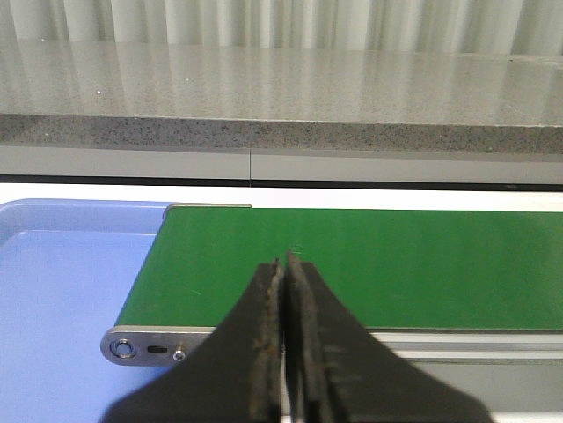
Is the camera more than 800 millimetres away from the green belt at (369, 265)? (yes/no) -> no
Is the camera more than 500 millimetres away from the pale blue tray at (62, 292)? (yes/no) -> no
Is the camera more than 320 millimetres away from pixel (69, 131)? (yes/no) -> yes
